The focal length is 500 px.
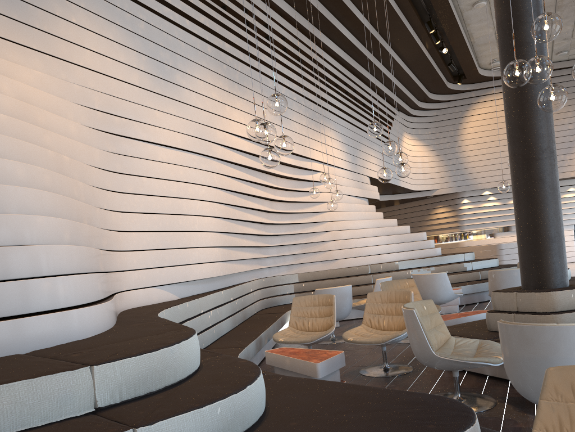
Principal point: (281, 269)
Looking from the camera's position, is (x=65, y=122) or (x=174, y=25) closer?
(x=65, y=122)

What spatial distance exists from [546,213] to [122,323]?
354 cm

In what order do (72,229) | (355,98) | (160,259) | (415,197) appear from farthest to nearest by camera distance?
(415,197), (355,98), (160,259), (72,229)

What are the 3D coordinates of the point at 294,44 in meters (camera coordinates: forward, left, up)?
(8.57, -0.22, 3.90)

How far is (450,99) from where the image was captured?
615 inches

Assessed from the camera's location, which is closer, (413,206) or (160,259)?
(160,259)

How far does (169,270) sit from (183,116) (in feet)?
5.79

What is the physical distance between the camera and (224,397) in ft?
6.10

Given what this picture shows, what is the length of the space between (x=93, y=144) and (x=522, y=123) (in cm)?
370

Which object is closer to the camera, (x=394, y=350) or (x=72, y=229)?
(x=72, y=229)

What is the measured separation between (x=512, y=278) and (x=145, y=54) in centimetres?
510

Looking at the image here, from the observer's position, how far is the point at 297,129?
8.18 m

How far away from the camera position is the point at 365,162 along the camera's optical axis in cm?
1139

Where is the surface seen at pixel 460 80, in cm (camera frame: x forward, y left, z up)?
(1452, -525, 555)

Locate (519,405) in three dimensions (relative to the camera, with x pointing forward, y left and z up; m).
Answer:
(3.52, -1.69, -0.97)

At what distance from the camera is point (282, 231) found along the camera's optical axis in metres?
8.58

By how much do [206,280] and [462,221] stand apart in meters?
12.8

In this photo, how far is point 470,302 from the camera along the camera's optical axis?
907 centimetres

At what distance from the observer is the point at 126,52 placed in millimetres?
4790

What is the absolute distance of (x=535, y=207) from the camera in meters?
4.24

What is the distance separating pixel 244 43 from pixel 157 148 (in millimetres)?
2705

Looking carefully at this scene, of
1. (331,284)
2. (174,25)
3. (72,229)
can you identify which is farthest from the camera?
(331,284)

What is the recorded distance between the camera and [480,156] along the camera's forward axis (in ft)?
51.5
